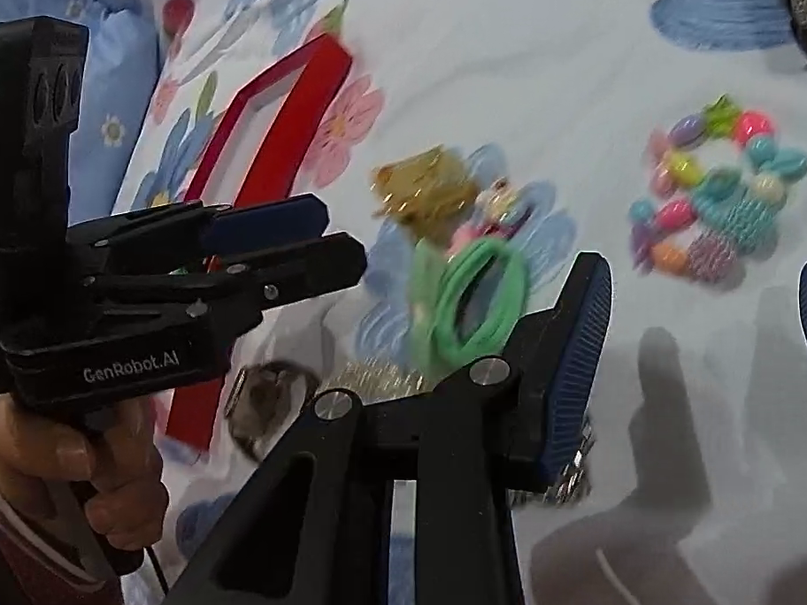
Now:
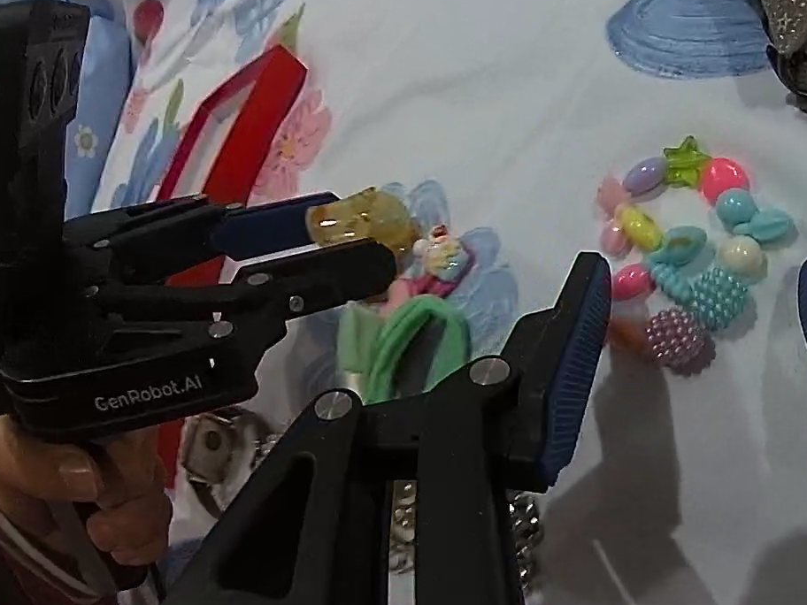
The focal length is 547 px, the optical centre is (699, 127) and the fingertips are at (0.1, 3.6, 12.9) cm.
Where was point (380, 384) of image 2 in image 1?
[445, 317]
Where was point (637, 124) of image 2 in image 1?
[679, 88]
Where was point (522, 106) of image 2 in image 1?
[574, 78]
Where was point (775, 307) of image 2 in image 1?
[796, 229]
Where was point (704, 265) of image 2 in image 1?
[737, 199]
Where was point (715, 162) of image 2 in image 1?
[746, 115]
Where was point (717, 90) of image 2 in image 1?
[747, 60]
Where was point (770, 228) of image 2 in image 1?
[791, 163]
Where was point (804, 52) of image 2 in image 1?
out of view
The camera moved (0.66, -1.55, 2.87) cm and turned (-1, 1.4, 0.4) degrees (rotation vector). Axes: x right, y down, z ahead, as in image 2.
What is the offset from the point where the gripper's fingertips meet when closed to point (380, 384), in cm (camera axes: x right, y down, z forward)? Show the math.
Match in image 1: (445, 317)
Lens distortion: too large to triangulate
Estimated depth ≈ 12.1 cm
Right of the camera ≈ -8.9 cm
Down from the camera ≈ 7.2 cm
From the fingertips = (right, down, depth) − fingertips = (-8.9, 7.2, 12.1) − (0.1, 3.6, 12.9) = (-9.0, 3.6, -0.8) cm
Between the fingers? no
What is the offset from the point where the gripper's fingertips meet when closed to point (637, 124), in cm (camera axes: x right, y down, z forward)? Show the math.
Match in image 1: (679, 88)
Lens distortion: small
With the camera's turn undone = (679, 88) rotated by (1, -1.4, -0.4) degrees = (665, 79)
Parallax in y = 79 − 124 = -45 px
Pixels from centre = 79 − 127 = -48 px
Depth = (focal length × move down − pixels from centre × move ahead) / parallax = (547 × (-1.55) − (-48) × 2.87) / (-45) = (-847.85 − (-137.76)) / (-45) = -710.09 / (-45) = 15.8 cm
Right of the camera = (x − centre x) × depth / focal length = (637 − 699) × 15.8 / 547 = -1.8 cm
Down from the camera = (y − centre y) × depth / focal length = (124 − 127) × 15.8 / 547 = -0.1 cm
From the fingertips = (right, down, depth) − fingertips = (-1.8, -0.1, 15.8) − (0.1, 3.6, 12.9) = (-1.9, -3.7, 2.9) cm
Between the fingers? no
